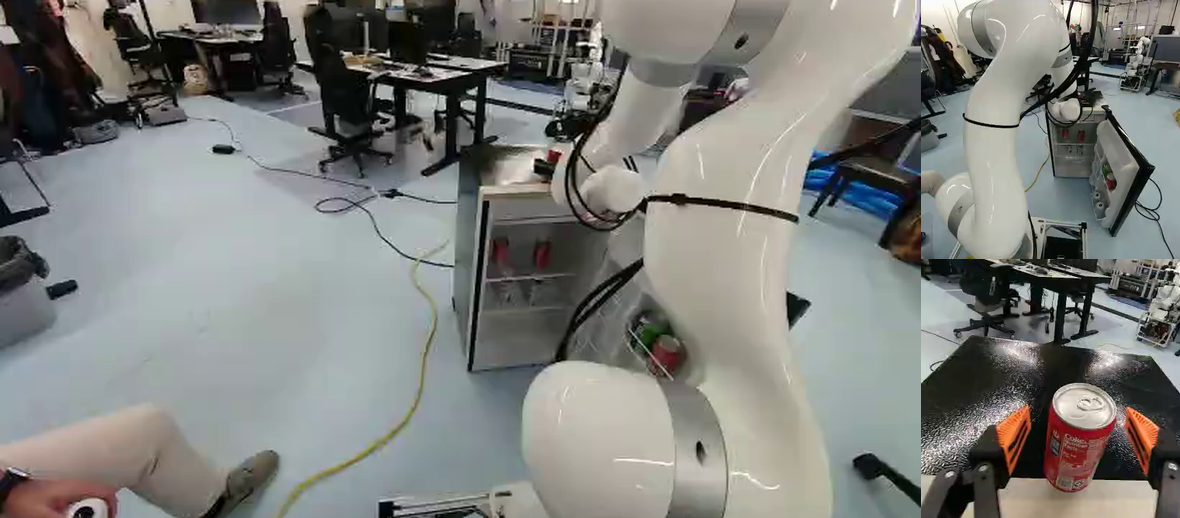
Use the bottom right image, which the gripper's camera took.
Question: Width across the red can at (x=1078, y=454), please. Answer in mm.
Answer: Around 51 millimeters.

